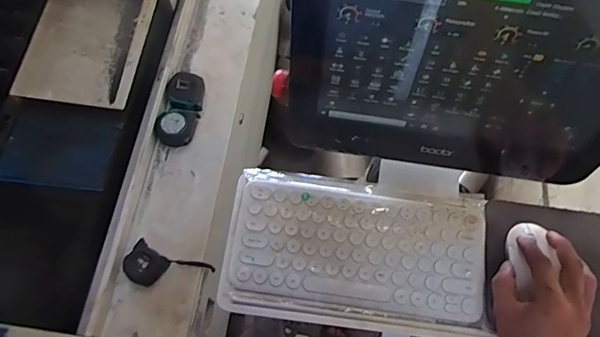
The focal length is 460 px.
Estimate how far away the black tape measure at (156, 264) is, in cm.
81.8
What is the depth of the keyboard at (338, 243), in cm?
53.4
